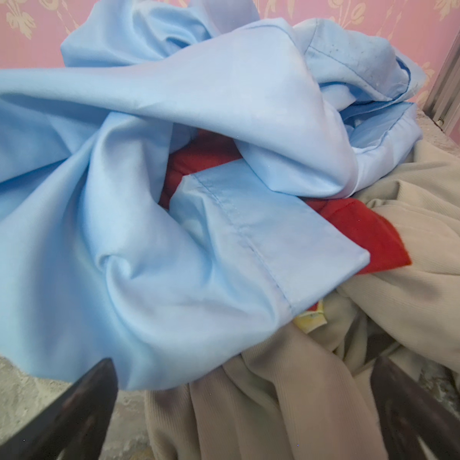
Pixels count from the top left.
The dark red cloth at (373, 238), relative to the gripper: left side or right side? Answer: right
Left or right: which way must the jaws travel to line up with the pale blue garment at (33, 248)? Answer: left
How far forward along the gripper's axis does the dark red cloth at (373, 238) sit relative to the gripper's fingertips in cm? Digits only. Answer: 6
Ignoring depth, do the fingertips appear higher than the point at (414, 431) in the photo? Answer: yes
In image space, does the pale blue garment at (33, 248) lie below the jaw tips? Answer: no
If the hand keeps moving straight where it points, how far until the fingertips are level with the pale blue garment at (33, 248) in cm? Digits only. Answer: 2
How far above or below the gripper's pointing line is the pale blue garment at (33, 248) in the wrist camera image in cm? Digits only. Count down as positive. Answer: -4
